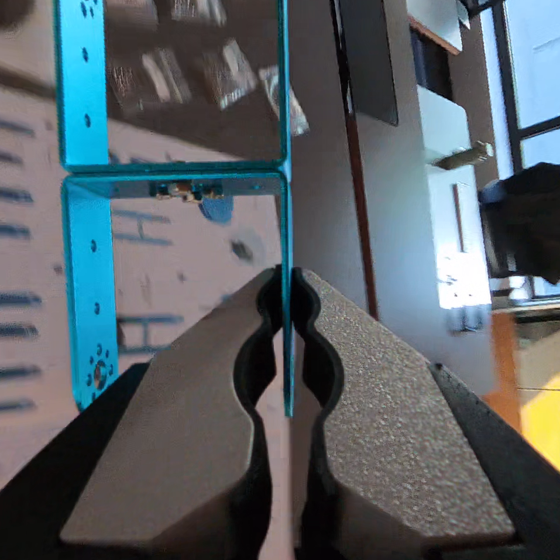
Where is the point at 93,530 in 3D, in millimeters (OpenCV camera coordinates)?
(-26, 35, 64)

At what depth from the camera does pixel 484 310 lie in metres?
1.964

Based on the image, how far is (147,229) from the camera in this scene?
34.6cm

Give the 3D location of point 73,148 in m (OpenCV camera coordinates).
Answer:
(-0.053, -0.033, 0.127)

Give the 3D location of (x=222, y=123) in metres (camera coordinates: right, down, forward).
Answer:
(-0.048, -0.133, 0.418)

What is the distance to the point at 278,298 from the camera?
0.407ft

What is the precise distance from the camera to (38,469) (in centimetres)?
7.3

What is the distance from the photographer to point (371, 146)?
57.6 cm

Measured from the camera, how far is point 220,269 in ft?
1.255

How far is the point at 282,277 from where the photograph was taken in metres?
0.126

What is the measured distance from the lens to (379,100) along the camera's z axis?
1.978 feet

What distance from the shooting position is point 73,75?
0.424ft
